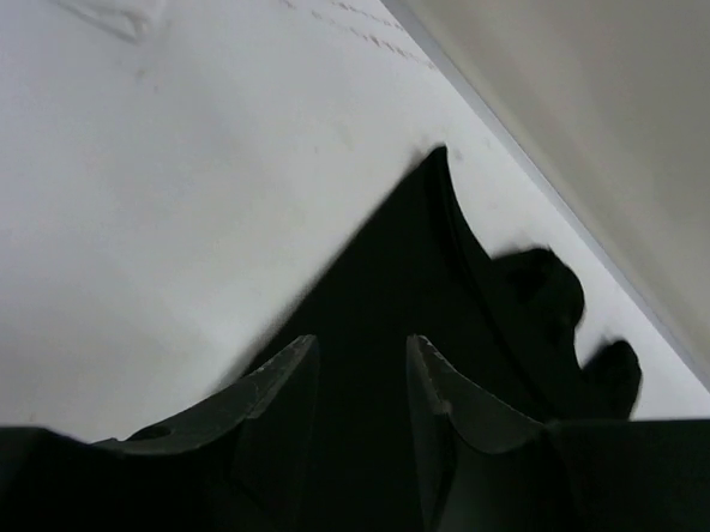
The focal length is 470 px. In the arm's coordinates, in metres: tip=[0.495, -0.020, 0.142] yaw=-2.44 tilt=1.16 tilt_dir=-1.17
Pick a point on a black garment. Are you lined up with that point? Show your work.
Black garment: at (414, 274)
Spot straight below the gripper: (239, 362)
Gap right in the image ≈ 0.115 m
Gap up in the image ≈ 0.060 m
Image right, in the arm's axes = (cos(yaw), sin(yaw)) = (cos(-2.44), sin(-2.44)) = (-0.764, -0.645)
Image up, in the arm's axes = (-sin(yaw), cos(yaw)) = (0.645, -0.764)
Move = gap right × image right + gap up × image up = 0.115 × (-0.764, -0.645) + 0.060 × (0.645, -0.764) = (-0.049, -0.120) m
New position = tip + move = (0.495, -0.020) + (-0.049, -0.120) = (0.446, -0.140) m
Distance to move = √((-0.049)² + (-0.120)²) = 0.130 m
Lined up (within 0.02 m)? 0.130 ≥ 0.02, so no
